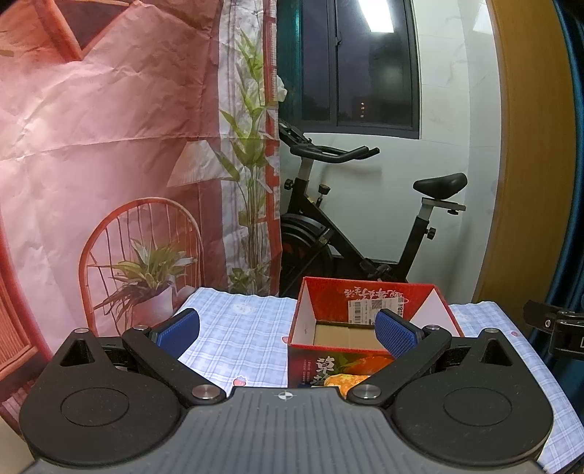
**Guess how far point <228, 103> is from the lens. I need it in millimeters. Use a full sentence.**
The range from the camera to point <228, 103> is 779 millimeters.

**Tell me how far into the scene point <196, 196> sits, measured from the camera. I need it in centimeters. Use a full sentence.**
Point <196, 196> lies at roughly 74.0 centimeters from the camera.

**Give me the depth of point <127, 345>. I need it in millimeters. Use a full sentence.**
The camera is separated from point <127, 345> by 78 millimeters.

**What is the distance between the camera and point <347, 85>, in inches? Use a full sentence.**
The depth of point <347, 85> is 54.2 inches.

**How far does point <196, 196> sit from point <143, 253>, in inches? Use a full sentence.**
Taking depth into account, point <143, 253> and point <196, 196> are 9.2 inches apart.

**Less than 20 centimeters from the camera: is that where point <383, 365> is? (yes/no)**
no

